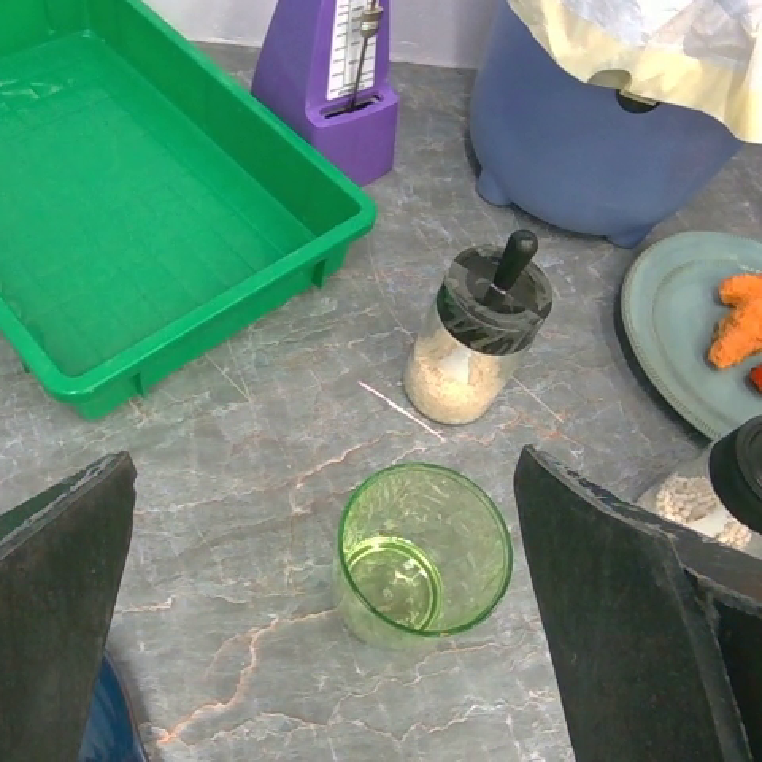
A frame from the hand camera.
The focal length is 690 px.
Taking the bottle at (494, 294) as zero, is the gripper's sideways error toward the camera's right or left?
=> left
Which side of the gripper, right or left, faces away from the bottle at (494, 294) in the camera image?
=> left
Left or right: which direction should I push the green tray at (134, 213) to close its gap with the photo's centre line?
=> right
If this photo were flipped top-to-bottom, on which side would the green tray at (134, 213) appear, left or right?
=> left
